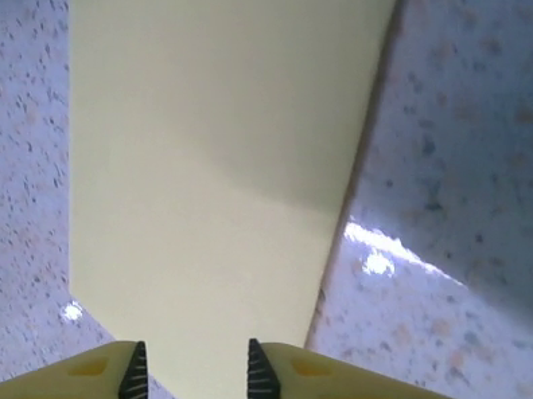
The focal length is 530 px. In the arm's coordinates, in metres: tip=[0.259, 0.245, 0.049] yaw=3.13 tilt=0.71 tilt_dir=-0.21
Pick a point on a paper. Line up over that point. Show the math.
Paper: pixel (228, 71)
Spot straight below the gripper: (315, 272)
Offset right in the picture ≈ -0.026 m
Offset up in the picture ≈ 0.045 m
Picture right, in the arm's axes = (cos(yaw), sin(yaw)) = (cos(3.13), sin(3.13)) = (-1.000, 0.012)
Picture up, in the arm's axes = (-sin(yaw), cos(yaw)) = (-0.012, -1.000)
Move = offset right × picture right + offset up × picture up = -0.026 × (-1.000, 0.012) + 0.045 × (-0.012, -1.000) = (0.025, -0.045) m
Target = tip + move = (0.259, 0.245) + (0.025, -0.045) = (0.284, 0.200) m
Length of the move = √(0.025² + (-0.045)²) = 0.051 m
Already lined up (within 0.02 m)? 0.051 ≥ 0.02, so no
